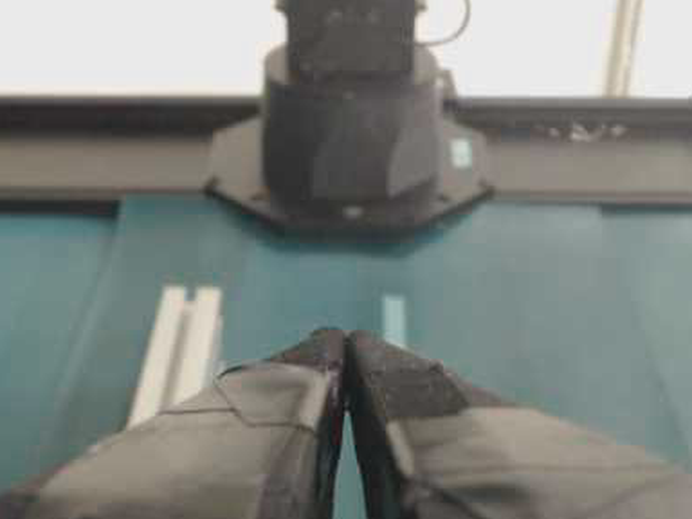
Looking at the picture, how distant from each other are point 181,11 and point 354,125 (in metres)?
0.42

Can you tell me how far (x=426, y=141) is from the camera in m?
0.82

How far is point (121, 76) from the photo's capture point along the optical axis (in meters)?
1.17

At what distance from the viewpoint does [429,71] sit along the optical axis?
0.80 metres

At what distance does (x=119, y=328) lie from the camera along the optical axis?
69.1cm

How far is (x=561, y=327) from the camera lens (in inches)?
27.38

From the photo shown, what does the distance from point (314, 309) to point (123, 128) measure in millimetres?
324

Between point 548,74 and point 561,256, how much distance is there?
0.44 m

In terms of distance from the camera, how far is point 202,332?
67.8 centimetres

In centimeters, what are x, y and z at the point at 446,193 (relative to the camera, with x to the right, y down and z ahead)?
(7.2, -4.7, 82.5)

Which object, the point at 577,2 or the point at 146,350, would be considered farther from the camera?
the point at 577,2

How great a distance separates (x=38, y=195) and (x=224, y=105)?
0.19 m

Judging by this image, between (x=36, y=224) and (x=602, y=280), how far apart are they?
1.309ft

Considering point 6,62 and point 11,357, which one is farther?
point 6,62

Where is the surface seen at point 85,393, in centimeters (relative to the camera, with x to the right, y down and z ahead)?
(-14.4, 7.4, 63.5)

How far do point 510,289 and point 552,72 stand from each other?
49.5 centimetres

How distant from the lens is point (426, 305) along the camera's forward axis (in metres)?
0.72

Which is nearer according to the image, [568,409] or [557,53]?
[568,409]

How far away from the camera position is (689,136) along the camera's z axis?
3.143ft

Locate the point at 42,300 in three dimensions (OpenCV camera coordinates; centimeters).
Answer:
(-19.4, 2.6, 73.5)

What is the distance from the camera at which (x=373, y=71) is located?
76.9 cm
